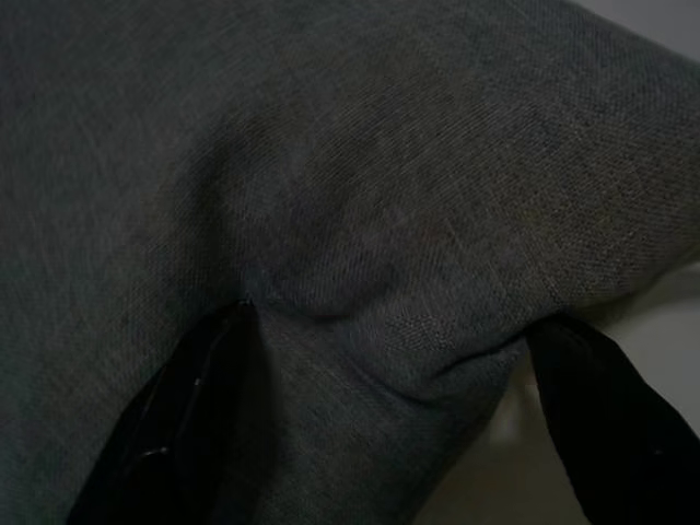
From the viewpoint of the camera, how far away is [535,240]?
0.09 meters

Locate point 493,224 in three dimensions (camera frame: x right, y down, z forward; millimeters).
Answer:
(29, -7, 90)

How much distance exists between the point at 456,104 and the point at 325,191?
33mm

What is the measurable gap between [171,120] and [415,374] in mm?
78

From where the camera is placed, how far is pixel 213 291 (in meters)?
0.10

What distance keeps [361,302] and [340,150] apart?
0.108ft

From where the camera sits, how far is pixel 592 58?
0.09m

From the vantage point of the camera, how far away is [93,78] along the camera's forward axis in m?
0.11

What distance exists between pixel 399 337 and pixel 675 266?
57 millimetres

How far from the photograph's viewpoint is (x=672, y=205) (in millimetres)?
86

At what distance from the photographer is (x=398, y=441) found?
0.10 metres

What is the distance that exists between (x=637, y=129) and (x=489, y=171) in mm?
29

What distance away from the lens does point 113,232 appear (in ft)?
0.32

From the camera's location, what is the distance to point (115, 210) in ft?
0.32

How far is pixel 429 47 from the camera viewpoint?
0.10m

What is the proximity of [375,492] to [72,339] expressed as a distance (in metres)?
0.07

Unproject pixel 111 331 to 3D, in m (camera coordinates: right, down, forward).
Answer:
(-0.051, 0.016, 0.094)

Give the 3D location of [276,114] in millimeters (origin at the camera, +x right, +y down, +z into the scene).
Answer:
(-16, -31, 96)
